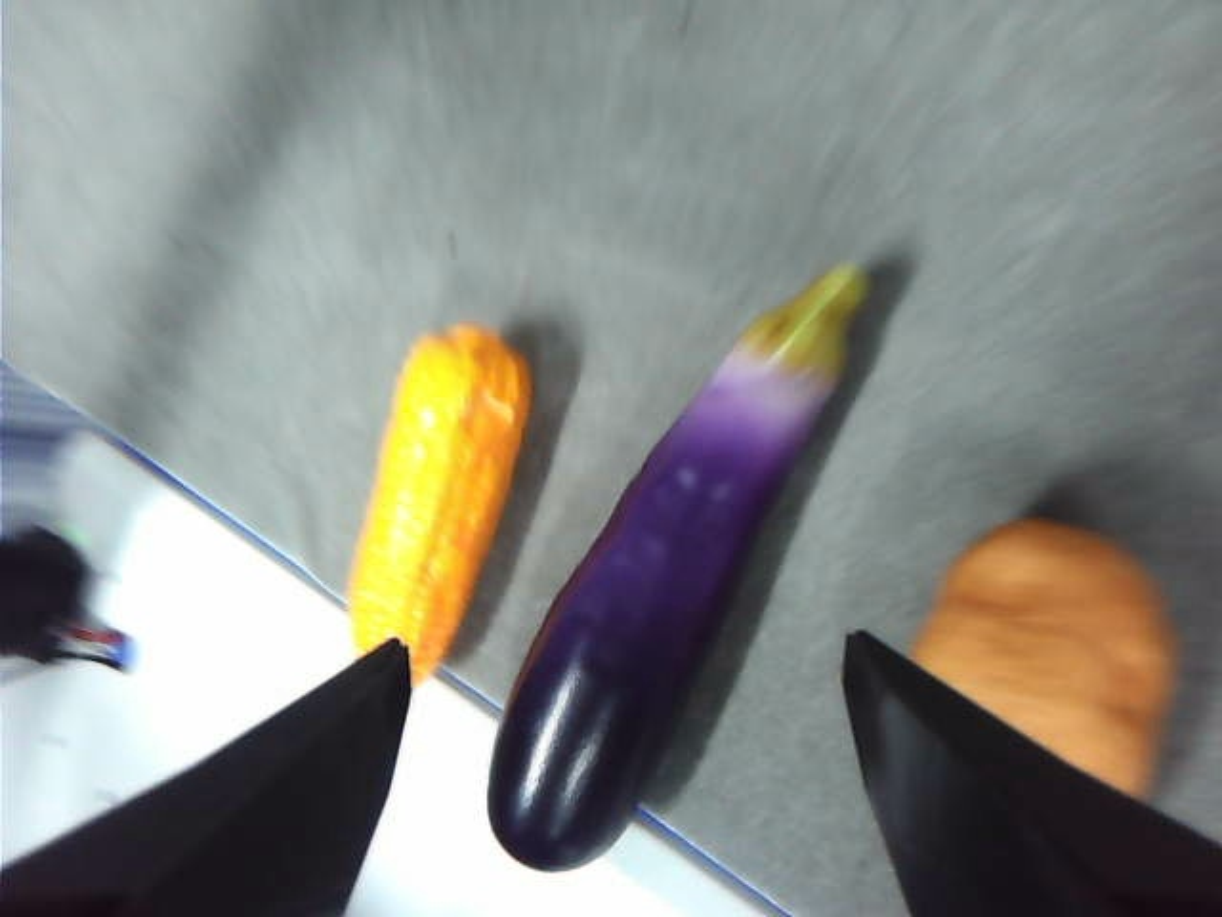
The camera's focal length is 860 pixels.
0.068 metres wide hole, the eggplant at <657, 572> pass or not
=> yes
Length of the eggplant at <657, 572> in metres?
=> about 0.178 metres
